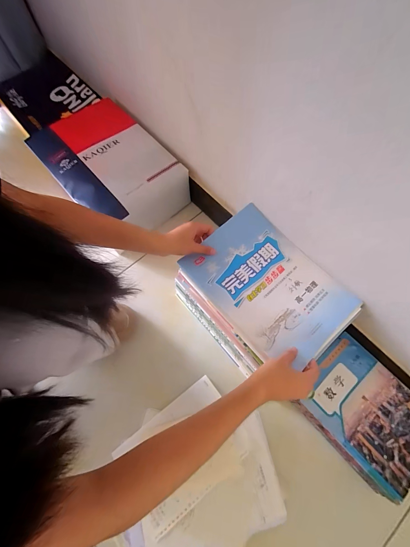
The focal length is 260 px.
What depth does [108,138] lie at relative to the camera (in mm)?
657

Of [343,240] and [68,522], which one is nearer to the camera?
[68,522]

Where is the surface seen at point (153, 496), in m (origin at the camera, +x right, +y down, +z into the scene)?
(-0.049, 0.214, 0.243)

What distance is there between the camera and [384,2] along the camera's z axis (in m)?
0.230

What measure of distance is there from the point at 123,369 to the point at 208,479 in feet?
0.983

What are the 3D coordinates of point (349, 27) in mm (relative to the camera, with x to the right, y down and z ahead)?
(148, -252, 269)

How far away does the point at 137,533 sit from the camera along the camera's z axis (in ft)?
1.532

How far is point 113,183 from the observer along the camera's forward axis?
60.8cm

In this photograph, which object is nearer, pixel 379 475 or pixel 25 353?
pixel 25 353

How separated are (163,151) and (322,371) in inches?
24.51

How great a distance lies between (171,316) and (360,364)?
0.442 metres

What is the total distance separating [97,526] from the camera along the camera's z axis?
8.41 inches

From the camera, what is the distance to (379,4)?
23.4cm

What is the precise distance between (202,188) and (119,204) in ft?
0.674

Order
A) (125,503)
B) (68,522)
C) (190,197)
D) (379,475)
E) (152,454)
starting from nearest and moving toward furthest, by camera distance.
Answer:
(68,522) → (125,503) → (152,454) → (379,475) → (190,197)

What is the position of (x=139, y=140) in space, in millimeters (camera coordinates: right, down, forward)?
(-163, -333, 656)

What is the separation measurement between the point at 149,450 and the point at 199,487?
331 millimetres

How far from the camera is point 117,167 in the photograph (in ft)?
2.052

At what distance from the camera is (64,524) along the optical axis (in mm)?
200

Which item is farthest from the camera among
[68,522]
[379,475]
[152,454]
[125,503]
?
[379,475]

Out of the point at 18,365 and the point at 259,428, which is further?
the point at 259,428

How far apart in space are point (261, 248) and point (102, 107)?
579 mm

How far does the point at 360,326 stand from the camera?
0.517 metres
